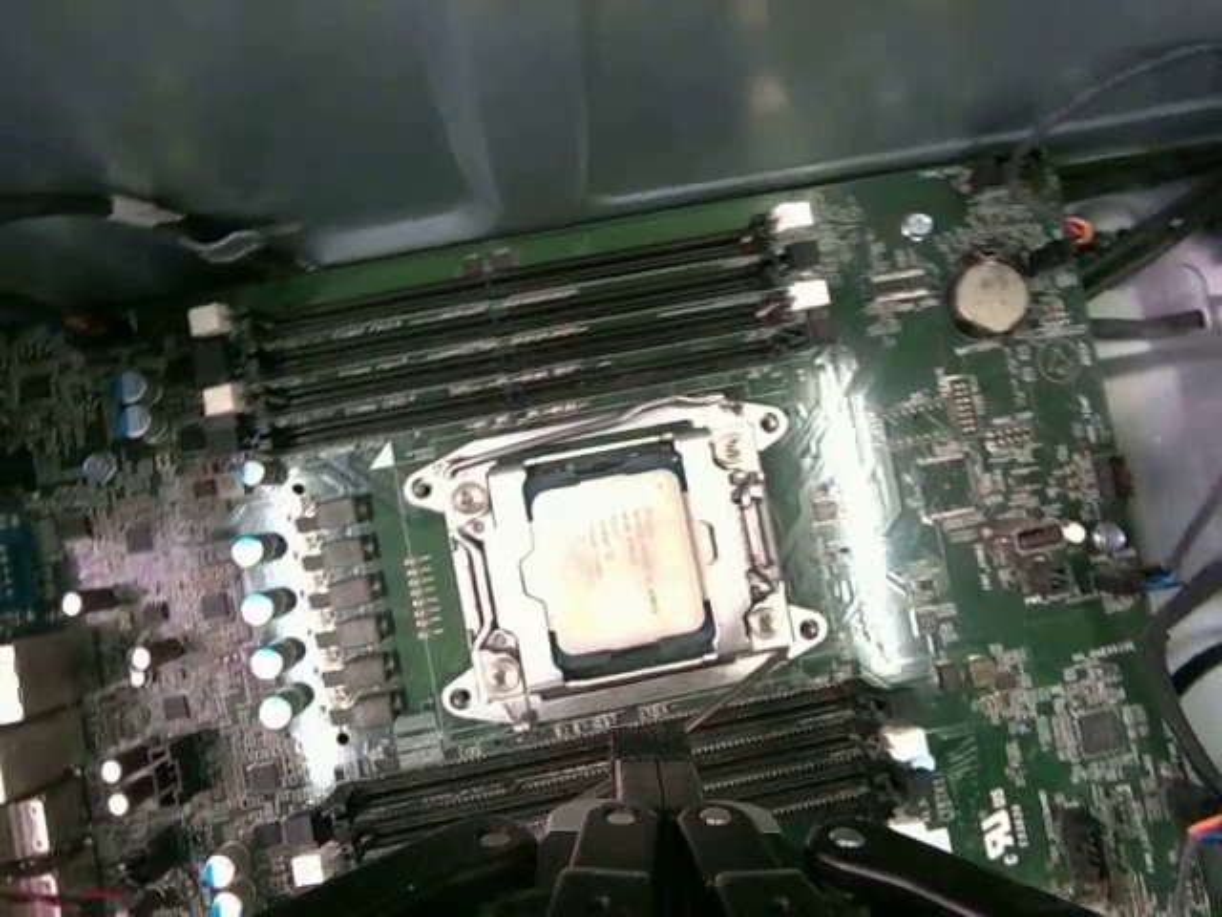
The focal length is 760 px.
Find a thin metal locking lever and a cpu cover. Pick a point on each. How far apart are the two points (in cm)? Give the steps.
Thin metal locking lever: pixel (737, 684), depth ≈ 20.0 cm
Cpu cover: pixel (711, 459), depth ≈ 19.8 cm
Gap in the image plane ≈ 6.0 cm
Depth gap = 20.0 - 19.8 = 0.2 cm
Straight-line distance = sqrt(gap in the image plane^2 + depth gap^2) = sqrt(6.0^2 + 0.2^2) = 6.0 cm
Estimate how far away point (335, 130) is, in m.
0.144
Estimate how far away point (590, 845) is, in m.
0.099
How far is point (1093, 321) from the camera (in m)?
0.222
